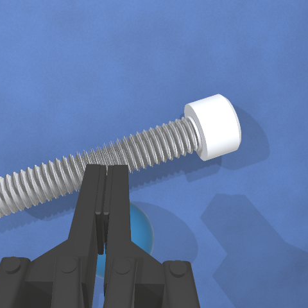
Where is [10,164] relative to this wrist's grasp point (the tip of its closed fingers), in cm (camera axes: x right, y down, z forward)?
(-5.7, -0.7, 5.7)

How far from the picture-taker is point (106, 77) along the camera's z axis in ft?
0.67

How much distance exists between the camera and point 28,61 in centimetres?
19.2

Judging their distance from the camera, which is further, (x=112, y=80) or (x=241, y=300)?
(x=241, y=300)

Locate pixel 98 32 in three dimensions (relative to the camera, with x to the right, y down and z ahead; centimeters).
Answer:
(-2.7, -6.0, 19.6)

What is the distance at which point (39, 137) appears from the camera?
20.4 cm

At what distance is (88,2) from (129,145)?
72mm

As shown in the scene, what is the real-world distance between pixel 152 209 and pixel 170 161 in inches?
1.21

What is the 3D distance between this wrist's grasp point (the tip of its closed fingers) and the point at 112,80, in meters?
0.08

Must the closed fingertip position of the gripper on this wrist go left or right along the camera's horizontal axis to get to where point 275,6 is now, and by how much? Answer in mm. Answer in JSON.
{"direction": "right", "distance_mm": 81}

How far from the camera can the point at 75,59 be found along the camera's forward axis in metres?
0.20

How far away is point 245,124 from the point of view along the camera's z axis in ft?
0.75

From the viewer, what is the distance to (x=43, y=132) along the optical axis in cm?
20.4

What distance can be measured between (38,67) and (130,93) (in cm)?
4.8

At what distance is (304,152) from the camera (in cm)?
24.3

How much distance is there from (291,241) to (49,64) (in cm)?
18.7

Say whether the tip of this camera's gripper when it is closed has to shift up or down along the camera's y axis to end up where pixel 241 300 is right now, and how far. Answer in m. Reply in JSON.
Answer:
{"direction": "down", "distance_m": 0.086}

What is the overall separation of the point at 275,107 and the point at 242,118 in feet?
0.07

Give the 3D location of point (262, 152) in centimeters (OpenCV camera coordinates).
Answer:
(6.4, -0.1, 23.7)

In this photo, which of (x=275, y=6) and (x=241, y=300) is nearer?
(x=275, y=6)

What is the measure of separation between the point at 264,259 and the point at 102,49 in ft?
0.55

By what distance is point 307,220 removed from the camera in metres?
0.26

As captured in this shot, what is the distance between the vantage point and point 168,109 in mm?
216

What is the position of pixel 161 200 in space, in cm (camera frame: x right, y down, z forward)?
(0.4, 2.7, 23.1)
